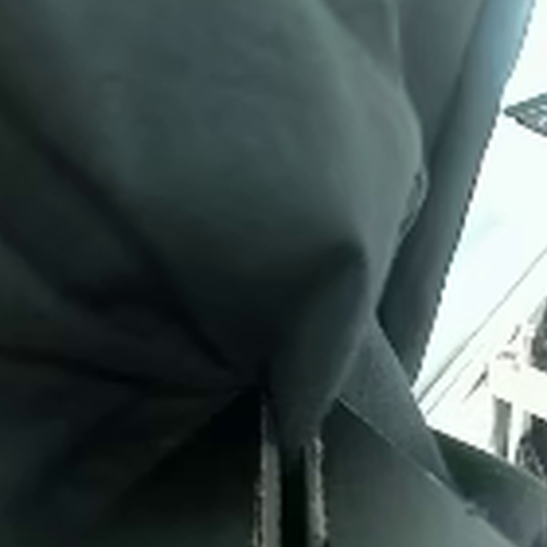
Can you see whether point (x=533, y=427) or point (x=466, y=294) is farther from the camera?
point (x=533, y=427)

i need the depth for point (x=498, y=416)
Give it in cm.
57.7

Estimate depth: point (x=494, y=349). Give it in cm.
52.2

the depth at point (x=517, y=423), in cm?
61.3

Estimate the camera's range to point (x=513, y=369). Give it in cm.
59.1

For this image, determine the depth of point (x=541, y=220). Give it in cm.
56.7

